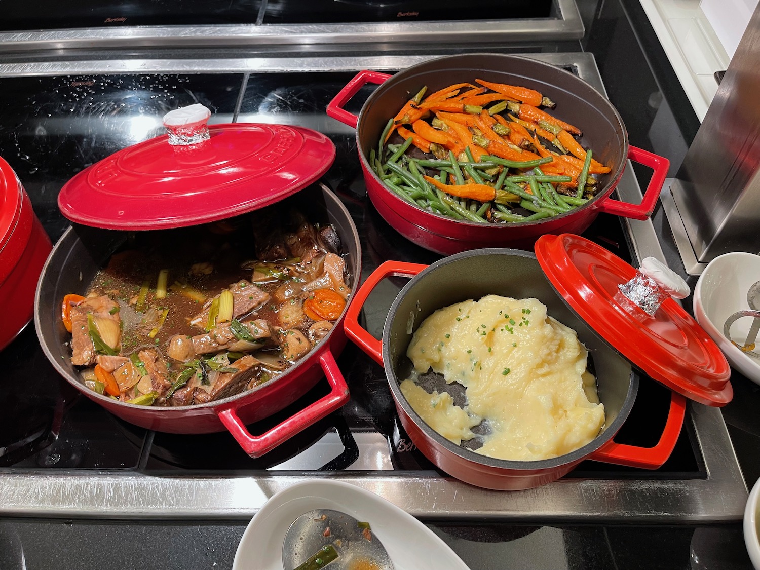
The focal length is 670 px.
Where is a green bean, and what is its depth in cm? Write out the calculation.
Position in the image: (460, 162)
Edge pixels: (417, 162), (499, 165)
Apparent span = √((499 − 417)² + (165 − 162)²) = 82 px
Actual span ≈ 9.2 cm
Depth = focal length × actual span / apparent span = 670 × 9.2 / 82 = 75.2 cm
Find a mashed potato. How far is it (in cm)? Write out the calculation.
Position in the image: (507, 378)
Edge pixels: (416, 331), (600, 427)
Apparent span = √((600 − 416)² + (427 − 331)²) = 208 px
Actual span ≈ 17.8 cm
Depth = focal length × actual span / apparent span = 670 × 17.8 / 208 = 57.3 cm
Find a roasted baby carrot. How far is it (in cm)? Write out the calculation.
Position in the image: (472, 191)
Edge pixels: (423, 177), (515, 198)
Apparent span = √((515 − 423)² + (198 − 177)²) = 94 px
Actual span ≈ 9.9 cm
Depth = focal length × actual span / apparent span = 670 × 9.9 / 94 = 70.6 cm
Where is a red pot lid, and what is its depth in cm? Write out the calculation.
Position in the image: (197, 176)
Edge pixels: (60, 203), (334, 149)
Apparent span = √((334 − 60)² + (203 − 149)²) = 279 px
Actual span ≈ 25.4 cm
Depth = focal length × actual span / apparent span = 670 × 25.4 / 279 = 61.0 cm
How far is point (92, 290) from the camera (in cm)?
68.2
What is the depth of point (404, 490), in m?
0.564
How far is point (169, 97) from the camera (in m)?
0.884
